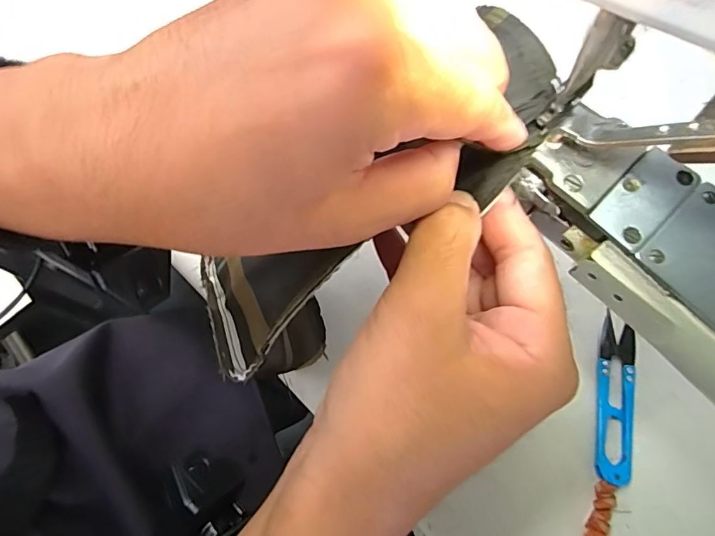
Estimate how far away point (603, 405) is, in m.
0.273
